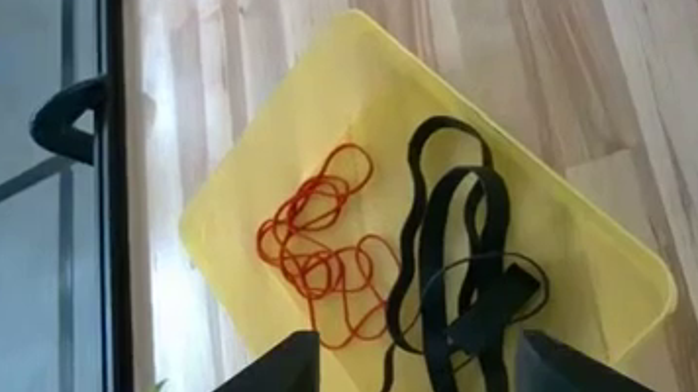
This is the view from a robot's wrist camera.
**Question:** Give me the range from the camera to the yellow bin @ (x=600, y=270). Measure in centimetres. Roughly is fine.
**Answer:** 33 centimetres

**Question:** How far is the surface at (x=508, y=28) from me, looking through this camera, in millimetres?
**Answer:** 398 millimetres

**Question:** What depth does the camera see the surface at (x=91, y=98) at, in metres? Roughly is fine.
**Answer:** 0.59 metres

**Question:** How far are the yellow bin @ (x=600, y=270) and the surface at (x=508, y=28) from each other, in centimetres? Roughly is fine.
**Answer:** 16 centimetres

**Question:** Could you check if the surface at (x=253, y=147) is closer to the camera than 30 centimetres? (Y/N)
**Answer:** N

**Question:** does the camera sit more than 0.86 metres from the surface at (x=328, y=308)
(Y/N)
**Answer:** N

